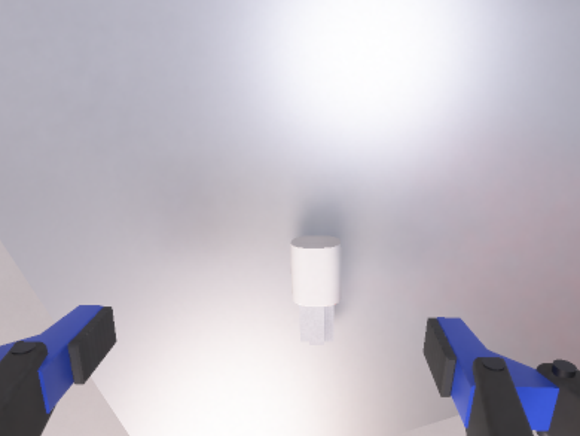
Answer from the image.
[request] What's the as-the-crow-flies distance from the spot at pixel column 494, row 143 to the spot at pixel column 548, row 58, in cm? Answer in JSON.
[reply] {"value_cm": 2.8}
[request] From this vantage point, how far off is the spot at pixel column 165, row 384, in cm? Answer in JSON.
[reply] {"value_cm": 17.5}
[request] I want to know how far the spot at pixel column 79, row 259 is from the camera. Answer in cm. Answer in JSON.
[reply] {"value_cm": 16.4}
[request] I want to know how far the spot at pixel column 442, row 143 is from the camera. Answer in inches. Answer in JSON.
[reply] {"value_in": 5.7}
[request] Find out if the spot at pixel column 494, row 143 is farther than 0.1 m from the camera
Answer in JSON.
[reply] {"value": true}
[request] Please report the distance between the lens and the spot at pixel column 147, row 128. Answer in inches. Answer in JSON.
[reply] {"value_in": 5.9}
